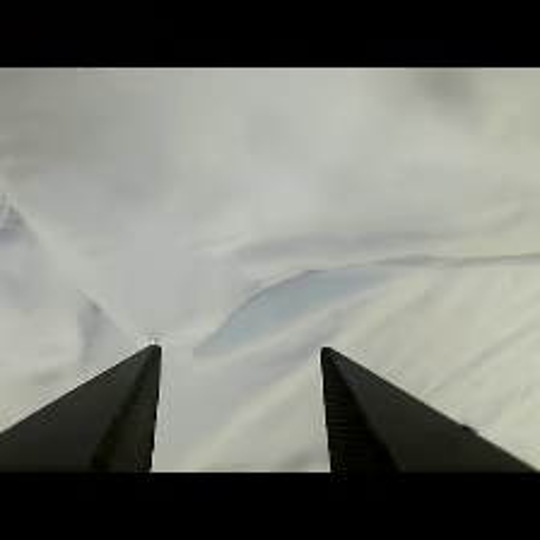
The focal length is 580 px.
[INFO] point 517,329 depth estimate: 324 mm
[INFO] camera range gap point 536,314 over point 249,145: 135 mm
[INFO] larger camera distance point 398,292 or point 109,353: point 398,292
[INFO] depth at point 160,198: 189 mm
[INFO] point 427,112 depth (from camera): 210 mm
